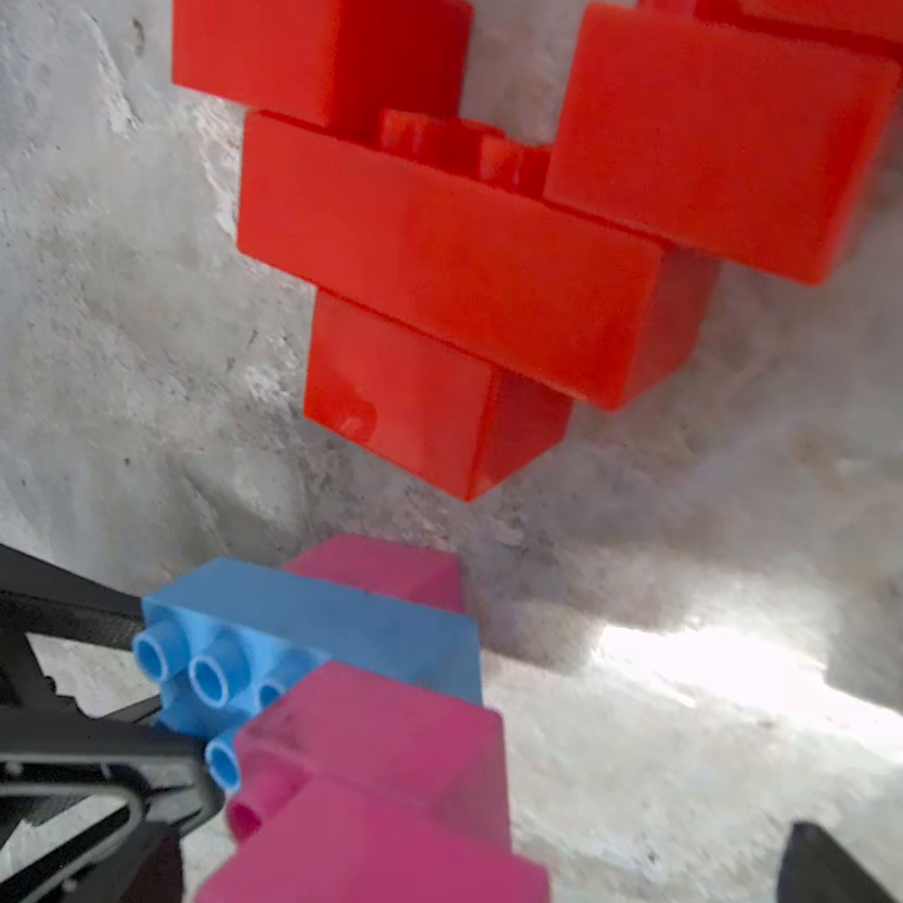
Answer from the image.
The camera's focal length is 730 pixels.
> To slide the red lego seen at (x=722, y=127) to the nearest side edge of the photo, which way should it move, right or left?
Right.
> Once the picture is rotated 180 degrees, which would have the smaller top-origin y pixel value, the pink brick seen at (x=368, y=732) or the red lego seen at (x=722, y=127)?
The pink brick.
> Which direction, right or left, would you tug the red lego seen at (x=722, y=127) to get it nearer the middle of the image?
Left.
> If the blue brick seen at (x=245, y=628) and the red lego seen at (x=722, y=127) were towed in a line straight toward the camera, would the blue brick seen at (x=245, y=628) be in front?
No.
